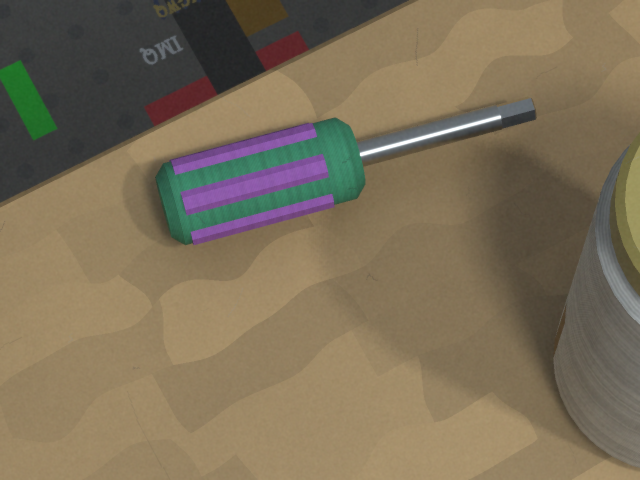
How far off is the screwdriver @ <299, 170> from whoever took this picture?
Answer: 66.5 centimetres
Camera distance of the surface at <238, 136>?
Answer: 69.4 centimetres
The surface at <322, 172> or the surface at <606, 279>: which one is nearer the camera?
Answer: the surface at <606, 279>
